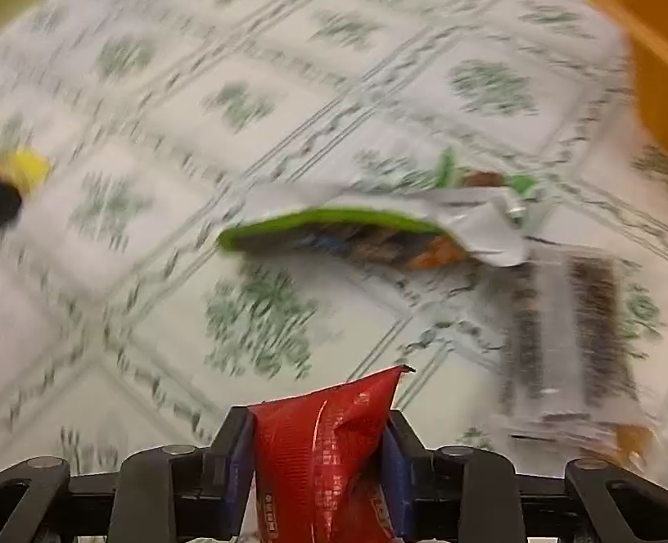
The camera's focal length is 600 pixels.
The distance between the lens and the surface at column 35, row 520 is 6.9 cm.
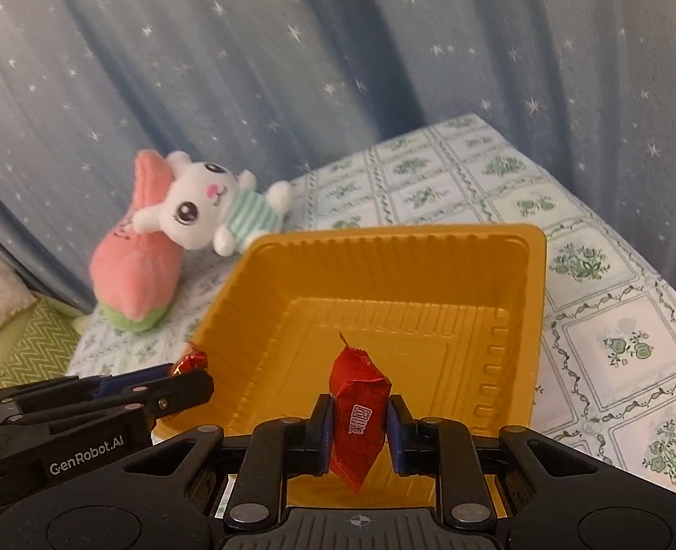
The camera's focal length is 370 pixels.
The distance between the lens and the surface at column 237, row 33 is 55.4 cm.
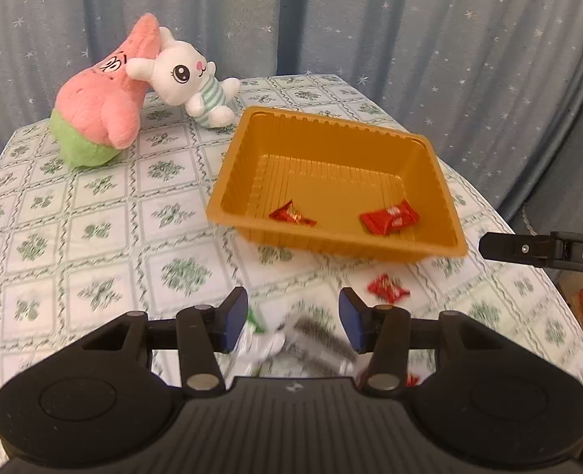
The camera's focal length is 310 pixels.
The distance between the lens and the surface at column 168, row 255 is 32.4 cm.
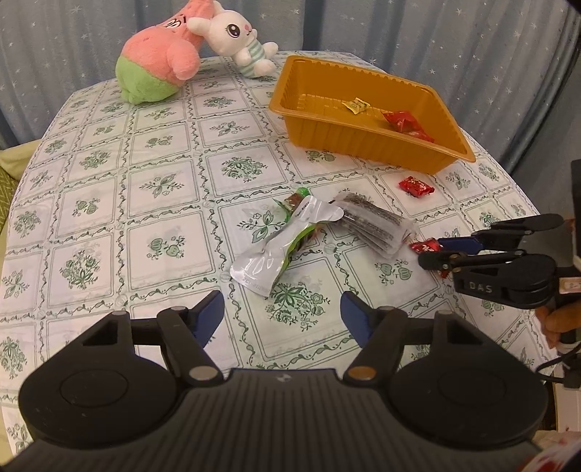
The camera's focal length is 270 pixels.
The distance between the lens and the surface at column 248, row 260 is 23.8 cm.
